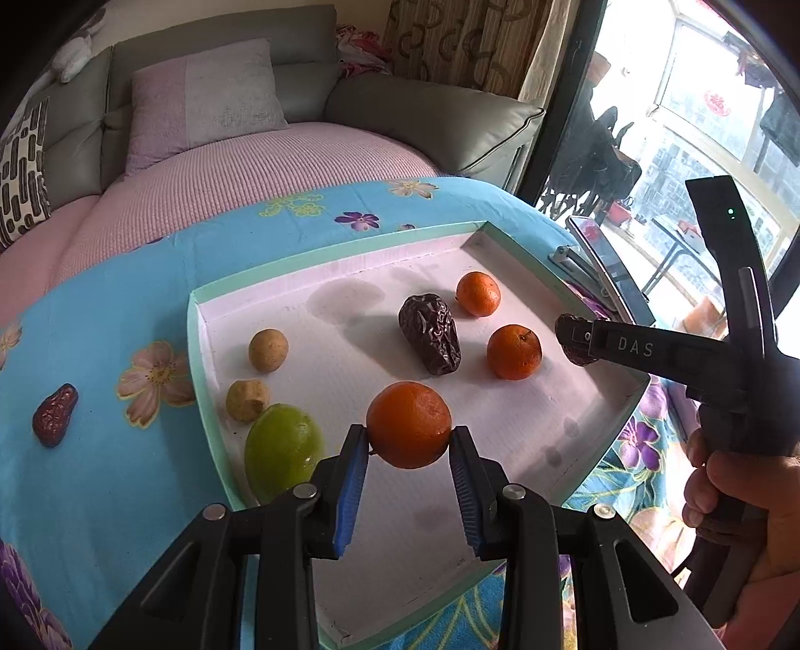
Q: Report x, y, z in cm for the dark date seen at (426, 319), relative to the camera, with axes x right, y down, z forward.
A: (1.3, -2.1, 19.0)
